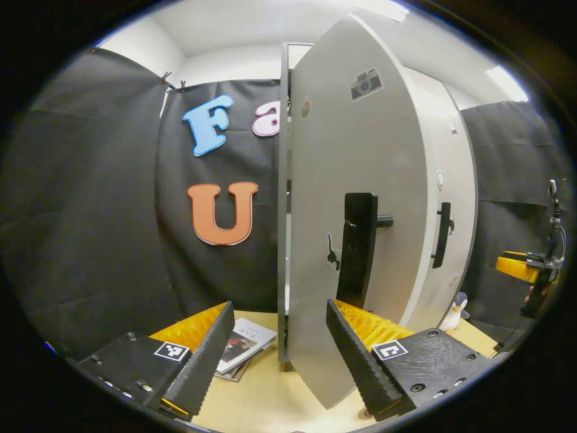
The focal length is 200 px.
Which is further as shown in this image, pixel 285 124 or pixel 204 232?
pixel 204 232

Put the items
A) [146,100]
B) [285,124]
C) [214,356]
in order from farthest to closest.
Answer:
[146,100]
[285,124]
[214,356]

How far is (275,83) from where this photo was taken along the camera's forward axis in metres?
0.87

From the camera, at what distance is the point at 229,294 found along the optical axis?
91.6cm

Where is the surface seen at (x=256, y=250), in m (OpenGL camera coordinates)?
(-0.154, -0.188, -0.915)

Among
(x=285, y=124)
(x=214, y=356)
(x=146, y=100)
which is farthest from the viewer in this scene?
(x=146, y=100)

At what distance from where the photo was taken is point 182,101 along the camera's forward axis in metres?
0.80

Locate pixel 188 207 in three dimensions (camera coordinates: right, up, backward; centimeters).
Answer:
(-49.1, 5.1, -85.5)

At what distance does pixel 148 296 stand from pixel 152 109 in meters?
1.10

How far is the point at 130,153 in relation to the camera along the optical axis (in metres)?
0.62

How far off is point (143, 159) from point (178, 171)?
0.21m

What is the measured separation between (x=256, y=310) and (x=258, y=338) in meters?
0.43

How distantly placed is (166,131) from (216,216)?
0.63 meters

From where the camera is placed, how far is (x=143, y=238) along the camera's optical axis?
0.72 meters

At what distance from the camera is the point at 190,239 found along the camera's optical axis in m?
0.87

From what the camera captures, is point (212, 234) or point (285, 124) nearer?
point (285, 124)

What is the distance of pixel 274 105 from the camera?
2.821 feet

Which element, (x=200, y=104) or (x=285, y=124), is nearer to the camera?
(x=285, y=124)

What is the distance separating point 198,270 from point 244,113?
0.96 meters

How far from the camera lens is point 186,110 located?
0.81 meters

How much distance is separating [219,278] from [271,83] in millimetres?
1277

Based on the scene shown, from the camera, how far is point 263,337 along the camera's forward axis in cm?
54.8

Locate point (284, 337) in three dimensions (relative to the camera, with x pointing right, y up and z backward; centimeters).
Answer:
(-0.8, -36.6, -42.2)
